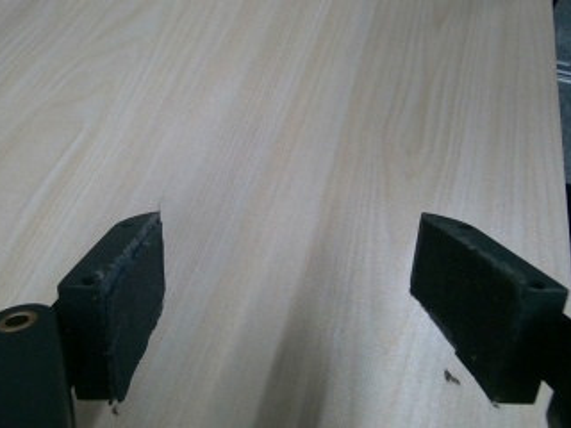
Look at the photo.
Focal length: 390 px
Q: Depth to the spot at pixel column 22, row 65, please. [m] Answer in a sentence.
A: The photo places the spot at pixel column 22, row 65 at a depth of 0.205 meters.
Q: Depth to the spot at pixel column 161, row 168, please. [m] Answer in a sentence.
A: The photo places the spot at pixel column 161, row 168 at a depth of 0.180 meters.
Q: Depth to the spot at pixel column 448, row 332, please. [m] Answer in a sentence.
A: The photo places the spot at pixel column 448, row 332 at a depth of 0.091 meters.
Q: Depth to the spot at pixel column 252, row 353, please. [m] Answer in a sentence.
A: The photo places the spot at pixel column 252, row 353 at a depth of 0.144 meters.
Q: Depth to the spot at pixel column 6, row 382, please. [m] Answer in a sentence.
A: The photo places the spot at pixel column 6, row 382 at a depth of 0.049 meters.
Q: Depth to the spot at pixel column 570, row 61, please. [m] Answer in a sentence.
A: The photo places the spot at pixel column 570, row 61 at a depth of 1.205 meters.
Q: Estimate the camera's range to the spot at pixel column 486, row 316. [m] Answer in a sentence.
A: In this image, the depth of the spot at pixel column 486, row 316 is roughly 0.079 meters.
